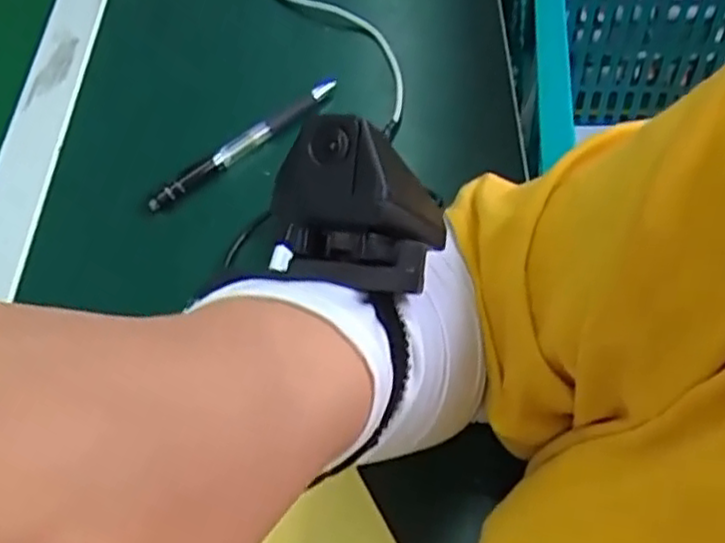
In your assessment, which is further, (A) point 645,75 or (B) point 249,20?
(A) point 645,75

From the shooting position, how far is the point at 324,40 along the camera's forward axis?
53.5 cm

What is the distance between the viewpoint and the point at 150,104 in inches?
20.52

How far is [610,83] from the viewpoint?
0.845 meters

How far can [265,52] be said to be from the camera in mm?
564

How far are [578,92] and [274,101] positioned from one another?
1.487 ft

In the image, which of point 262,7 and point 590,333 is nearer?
point 590,333

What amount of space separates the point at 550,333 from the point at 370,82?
339mm

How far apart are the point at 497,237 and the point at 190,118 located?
0.330 meters

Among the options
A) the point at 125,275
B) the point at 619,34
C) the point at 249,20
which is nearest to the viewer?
the point at 125,275

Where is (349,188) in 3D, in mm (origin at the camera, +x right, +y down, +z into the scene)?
(-3, -21, 181)

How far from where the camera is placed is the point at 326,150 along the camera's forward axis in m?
0.183

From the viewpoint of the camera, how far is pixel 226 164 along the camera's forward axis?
450 millimetres

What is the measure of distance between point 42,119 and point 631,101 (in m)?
0.658

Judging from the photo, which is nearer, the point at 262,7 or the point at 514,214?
the point at 514,214

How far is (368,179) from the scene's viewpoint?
18.0cm

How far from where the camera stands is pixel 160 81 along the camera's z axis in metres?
0.528

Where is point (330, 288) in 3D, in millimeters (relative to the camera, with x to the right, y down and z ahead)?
(-8, 4, 190)

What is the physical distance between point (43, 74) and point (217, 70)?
123 millimetres

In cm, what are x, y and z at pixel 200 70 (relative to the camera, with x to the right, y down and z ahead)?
(-12.1, -15.1, 53.6)

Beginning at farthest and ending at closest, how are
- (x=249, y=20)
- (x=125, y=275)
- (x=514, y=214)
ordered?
(x=249, y=20) → (x=125, y=275) → (x=514, y=214)

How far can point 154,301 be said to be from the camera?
516 mm

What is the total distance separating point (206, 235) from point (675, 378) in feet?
1.148
